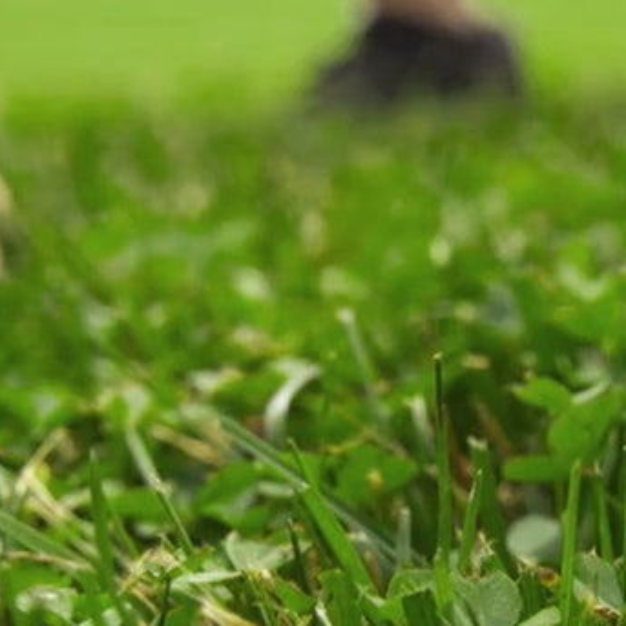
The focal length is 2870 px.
**Question:** Find the distance between the black sneaker at pixel (418,66) and the camera. [m] Answer in a sentence.
**Answer:** From the look of it, the black sneaker at pixel (418,66) is 2.54m from the camera.

**Question:** the surface at (387,81) or the surface at (336,369) nearer to camera
Answer in a sentence.
**Answer:** Of the surface at (387,81) and the surface at (336,369), the one in front from the camera's view is the surface at (336,369).

**Question:** What depth does the camera see the surface at (407,486) at in m? Answer in a sentence.
**Answer:** The z-distance from the camera to the surface at (407,486) is 1.17m.

**Question:** Give me the range from the camera to the surface at (145,429). [m] Answer in a sentence.
**Answer:** The range from the camera to the surface at (145,429) is 1.23m.

**Question:** Calculate the distance from the surface at (407,486) to the black sneaker at pixel (418,66). [m] Answer in a sentence.
**Answer:** From the surface at (407,486) to the black sneaker at pixel (418,66) it is 1.44m.

**Question:** What is the true 3D distance from the surface at (336,369) to the surface at (145,429) in m? Answer in a sentence.
**Answer:** The distance separating the surface at (336,369) and the surface at (145,429) is roughly 0.09m.

